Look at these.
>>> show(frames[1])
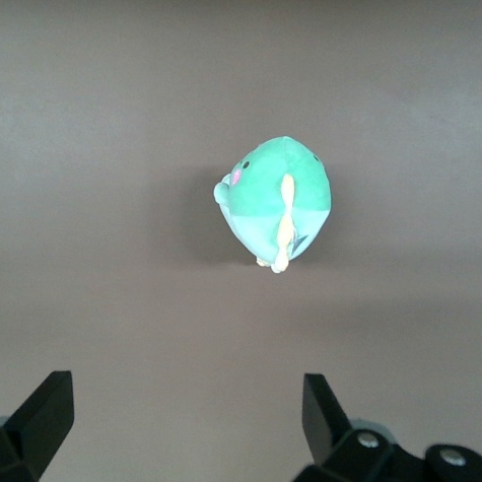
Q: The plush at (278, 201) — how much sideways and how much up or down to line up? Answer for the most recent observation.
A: Right by 2.7 inches; up by 2.8 inches.
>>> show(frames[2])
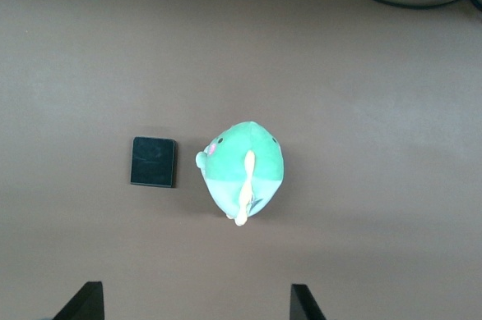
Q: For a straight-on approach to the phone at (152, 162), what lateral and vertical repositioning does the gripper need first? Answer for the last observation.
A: Left by 4.1 inches; up by 1.5 inches.
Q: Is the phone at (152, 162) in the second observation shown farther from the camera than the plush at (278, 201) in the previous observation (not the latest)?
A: Yes.
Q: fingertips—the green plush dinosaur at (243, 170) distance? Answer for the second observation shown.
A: 9.1 inches.
